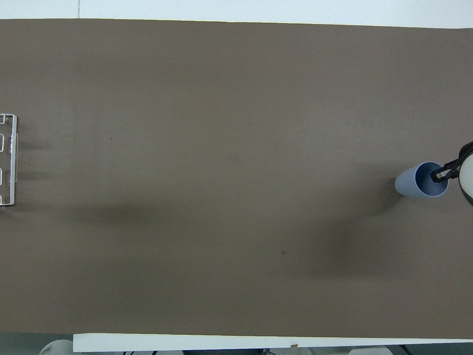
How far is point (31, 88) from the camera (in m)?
0.873
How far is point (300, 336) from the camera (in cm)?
81.8
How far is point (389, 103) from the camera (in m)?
0.876
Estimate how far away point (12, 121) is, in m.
0.852
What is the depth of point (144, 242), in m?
0.841
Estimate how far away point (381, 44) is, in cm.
88.4
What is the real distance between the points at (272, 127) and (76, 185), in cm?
51.9
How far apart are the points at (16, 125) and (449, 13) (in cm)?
116.8
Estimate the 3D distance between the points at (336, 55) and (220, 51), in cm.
30.5
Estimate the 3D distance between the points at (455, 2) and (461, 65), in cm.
17.4
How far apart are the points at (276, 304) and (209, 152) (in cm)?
41.3
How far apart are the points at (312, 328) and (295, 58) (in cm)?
68.4
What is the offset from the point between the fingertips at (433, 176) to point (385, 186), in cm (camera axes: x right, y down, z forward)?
-7.8, 2.4, 7.0
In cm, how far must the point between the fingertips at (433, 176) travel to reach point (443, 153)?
12.2
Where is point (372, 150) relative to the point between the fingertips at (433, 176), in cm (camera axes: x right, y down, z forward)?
-10.8, -6.7, 7.7
